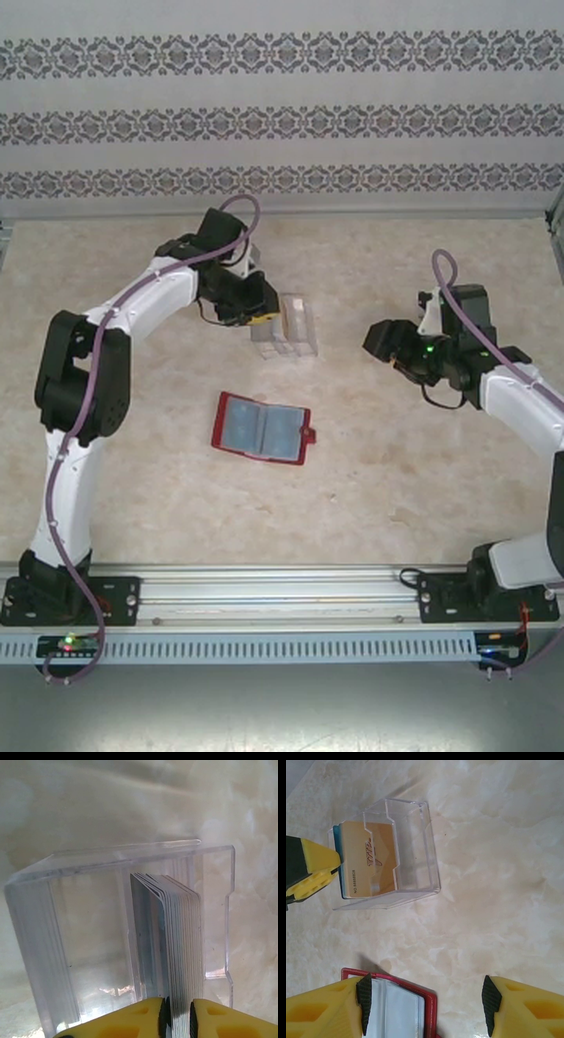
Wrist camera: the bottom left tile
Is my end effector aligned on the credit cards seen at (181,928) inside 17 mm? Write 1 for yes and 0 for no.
0
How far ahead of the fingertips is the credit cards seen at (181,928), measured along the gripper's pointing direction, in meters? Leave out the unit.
0.006
